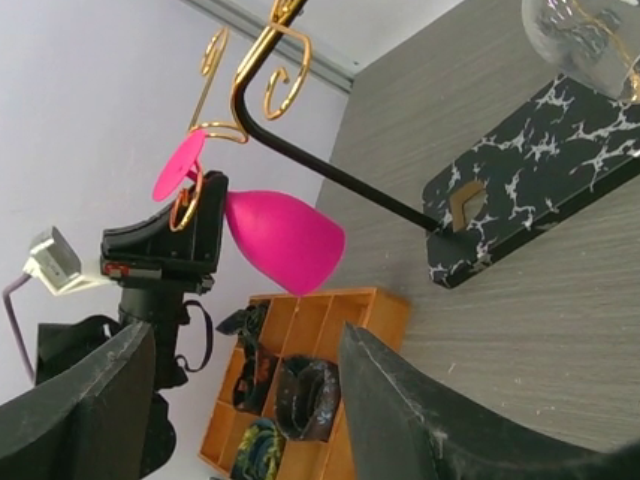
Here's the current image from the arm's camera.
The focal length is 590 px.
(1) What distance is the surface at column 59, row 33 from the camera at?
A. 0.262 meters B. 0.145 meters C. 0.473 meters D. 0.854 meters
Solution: D.
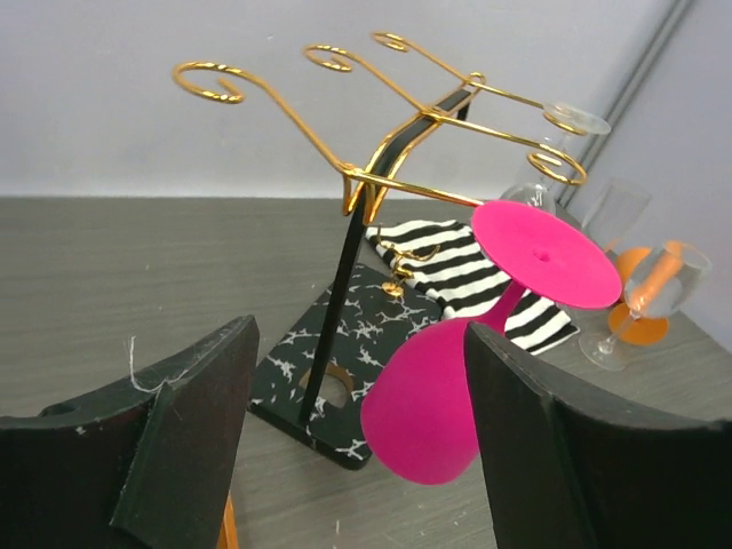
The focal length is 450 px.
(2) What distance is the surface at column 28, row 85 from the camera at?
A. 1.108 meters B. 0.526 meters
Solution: B.
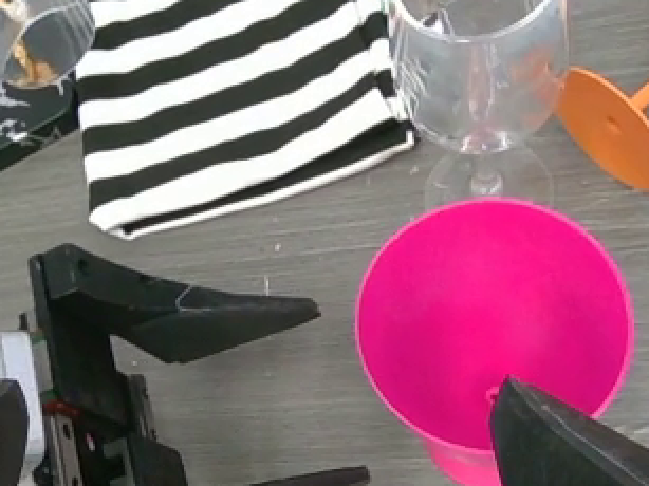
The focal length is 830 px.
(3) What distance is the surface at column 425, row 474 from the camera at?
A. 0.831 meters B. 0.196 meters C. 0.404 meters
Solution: C.
